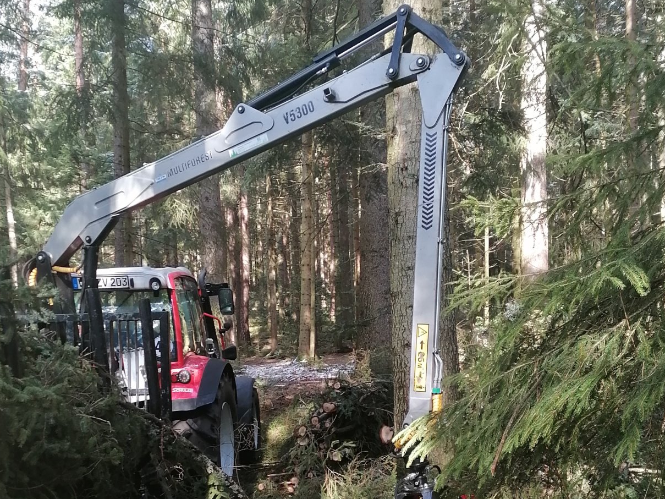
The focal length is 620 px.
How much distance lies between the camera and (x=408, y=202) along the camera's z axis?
4.92m

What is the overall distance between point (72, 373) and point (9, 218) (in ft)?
52.0

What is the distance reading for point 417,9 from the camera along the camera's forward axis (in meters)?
5.02

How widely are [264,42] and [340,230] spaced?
984 cm

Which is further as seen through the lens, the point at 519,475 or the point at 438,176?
the point at 438,176

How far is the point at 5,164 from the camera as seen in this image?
9296 mm

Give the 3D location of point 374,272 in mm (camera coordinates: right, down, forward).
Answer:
(656, 360, 9673)

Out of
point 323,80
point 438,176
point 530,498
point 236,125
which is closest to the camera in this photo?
point 530,498

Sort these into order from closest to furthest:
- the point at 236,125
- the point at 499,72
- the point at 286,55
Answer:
the point at 236,125 < the point at 499,72 < the point at 286,55

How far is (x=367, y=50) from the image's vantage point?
1033 cm

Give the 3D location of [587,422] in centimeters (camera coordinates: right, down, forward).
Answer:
(121, 83, 299)

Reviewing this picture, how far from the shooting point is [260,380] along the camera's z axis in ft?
37.5

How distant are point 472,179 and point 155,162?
4.42m

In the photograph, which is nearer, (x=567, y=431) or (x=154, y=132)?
(x=567, y=431)

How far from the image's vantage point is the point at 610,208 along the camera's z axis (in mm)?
3666

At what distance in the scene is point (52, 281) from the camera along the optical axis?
537cm

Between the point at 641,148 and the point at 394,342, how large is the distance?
2.36 m

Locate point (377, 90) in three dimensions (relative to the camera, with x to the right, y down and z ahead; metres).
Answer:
(0.31, -1.13, 4.42)

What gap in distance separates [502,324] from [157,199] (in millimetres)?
3036

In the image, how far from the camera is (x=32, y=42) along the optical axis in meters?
9.72

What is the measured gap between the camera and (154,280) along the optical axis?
21.0ft

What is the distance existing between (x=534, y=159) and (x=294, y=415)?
4.89m
